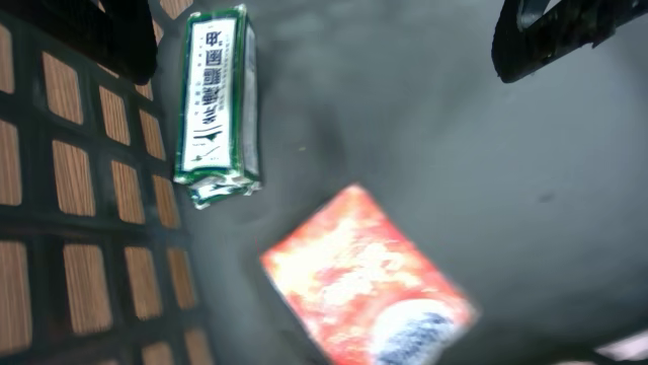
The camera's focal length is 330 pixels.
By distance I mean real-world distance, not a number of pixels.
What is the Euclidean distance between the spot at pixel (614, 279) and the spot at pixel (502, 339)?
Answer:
It comes to 5.8 centimeters.
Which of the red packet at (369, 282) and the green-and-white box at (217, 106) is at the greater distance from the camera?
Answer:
It would be the green-and-white box.
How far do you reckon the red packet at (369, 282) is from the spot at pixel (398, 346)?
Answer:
approx 2.5 centimeters
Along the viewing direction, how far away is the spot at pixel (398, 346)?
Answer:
The depth is 12.3 centimeters.
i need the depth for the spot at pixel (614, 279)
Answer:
Estimated at 14.6 centimeters.
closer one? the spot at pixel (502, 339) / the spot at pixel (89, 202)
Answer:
It's the spot at pixel (89, 202).
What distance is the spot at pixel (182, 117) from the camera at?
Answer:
15.8 centimeters, roughly.
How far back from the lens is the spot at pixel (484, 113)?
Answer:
That's 17.3 centimeters.
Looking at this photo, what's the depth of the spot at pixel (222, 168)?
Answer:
That's 14.8 centimeters.
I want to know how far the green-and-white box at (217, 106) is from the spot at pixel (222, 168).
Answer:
Best guess: 3.2 centimeters.
